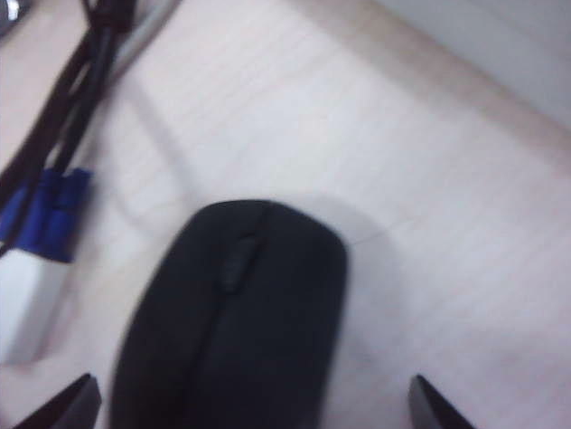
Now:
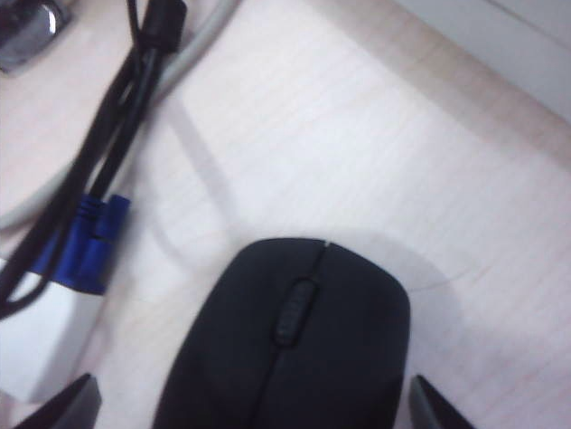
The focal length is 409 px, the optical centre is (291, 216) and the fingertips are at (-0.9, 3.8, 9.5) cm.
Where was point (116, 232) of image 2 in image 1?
[79, 203]
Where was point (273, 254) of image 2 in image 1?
[223, 215]
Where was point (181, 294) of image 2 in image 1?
[143, 258]
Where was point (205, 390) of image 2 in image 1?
[158, 337]
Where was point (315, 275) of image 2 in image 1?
[259, 231]
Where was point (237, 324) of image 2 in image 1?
[186, 277]
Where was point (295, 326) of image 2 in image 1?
[239, 276]
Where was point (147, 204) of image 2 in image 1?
[109, 177]
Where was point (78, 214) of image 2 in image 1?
[39, 188]
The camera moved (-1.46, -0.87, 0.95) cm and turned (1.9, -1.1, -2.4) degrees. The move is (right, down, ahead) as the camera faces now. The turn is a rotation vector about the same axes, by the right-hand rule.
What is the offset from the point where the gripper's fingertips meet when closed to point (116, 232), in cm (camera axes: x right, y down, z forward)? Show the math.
Match in image 1: (79, 203)
Lens distortion: small
With the camera's turn undone = (79, 203) rotated by (-1.9, 1.1, 2.4) degrees = (89, 208)
Disparity in x = 89 − 116 = -27 px
Pixels from centre = 89 − 291 = -202 px
Depth = (focal length × move right − pixels from centre × move ahead) ÷ disparity = (409 × (-1.46) − (-202) × 0.95) ÷ (-27) = (-597.14 − (-191.9)) ÷ (-27) = -405.24 ÷ (-27) = 15.0 cm
Right of the camera = (x − centre x) × depth ÷ focal length = (116 − 291) × 15.0 ÷ 409 = -6.4 cm
Down from the camera = (y − centre y) × depth ÷ focal length = (232 − 216) × 15.0 ÷ 409 = 0.6 cm
Offset = (right, down, depth) − fingertips = (-6.4, 0.6, 15.0) − (-0.9, 3.8, 9.5) = (-5.5, -3.2, 5.5) cm
If I closed now, would that point be between the fingertips? no
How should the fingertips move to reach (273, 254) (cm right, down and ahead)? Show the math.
Match in image 1: (223, 215)
Lens distortion: small
With the camera's turn undone = (223, 215) rotated by (-1.9, 1.1, 2.4) degrees = (231, 226)
Disparity in x = 231 − 273 = -42 px
Pixels from centre = 231 − 291 = -60 px
Depth = (focal length × move right − pixels from centre × move ahead) ÷ disparity = (409 × (-1.46) − (-60) × 0.95) ÷ (-42) = (-597.14 − (-57)) ÷ (-42) = -540.14 ÷ (-42) = 12.9 cm
Right of the camera = (x − centre x) × depth ÷ focal length = (273 − 291) × 12.9 ÷ 409 = -0.6 cm
Down from the camera = (y − centre y) × depth ÷ focal length = (254 − 216) × 12.9 ÷ 409 = 1.2 cm
Offset = (right, down, depth) − fingertips = (-0.6, 1.2, 12.9) − (-0.9, 3.8, 9.5) = (0.3, -2.6, 3.4) cm
If I closed now, would that point be between the fingertips? no
